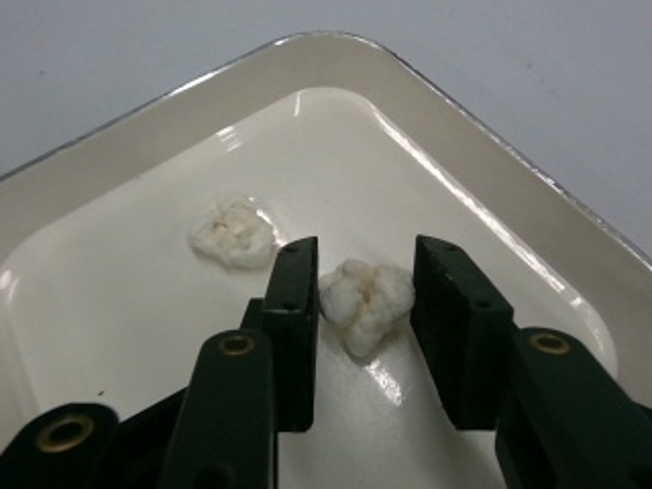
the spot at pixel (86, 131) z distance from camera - 160 millimeters
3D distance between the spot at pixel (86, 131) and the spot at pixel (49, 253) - 52 millimeters
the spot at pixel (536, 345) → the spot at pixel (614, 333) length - 56 millimeters
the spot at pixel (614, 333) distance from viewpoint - 106 millimeters
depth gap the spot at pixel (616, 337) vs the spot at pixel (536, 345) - 40 millimeters
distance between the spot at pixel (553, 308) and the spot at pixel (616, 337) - 15 millimeters
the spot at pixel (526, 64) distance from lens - 162 millimeters
